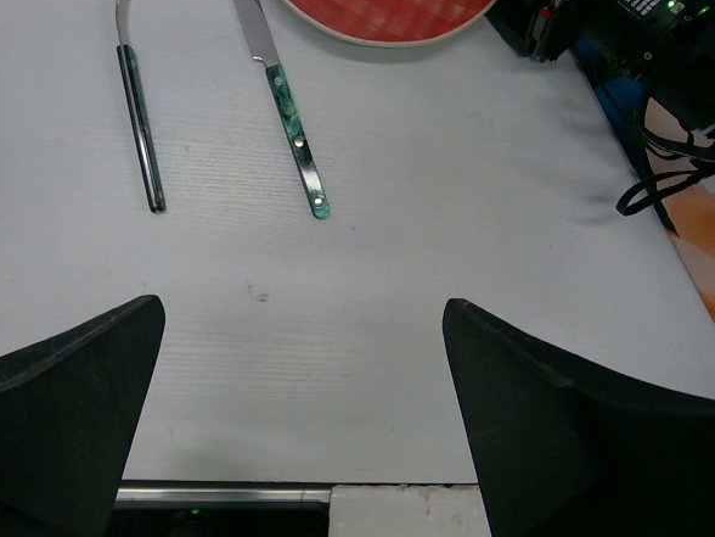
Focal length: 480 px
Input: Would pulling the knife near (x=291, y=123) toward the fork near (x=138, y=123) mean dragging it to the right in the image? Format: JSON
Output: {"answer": "no"}
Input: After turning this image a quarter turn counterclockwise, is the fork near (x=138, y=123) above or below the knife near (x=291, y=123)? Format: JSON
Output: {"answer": "below"}
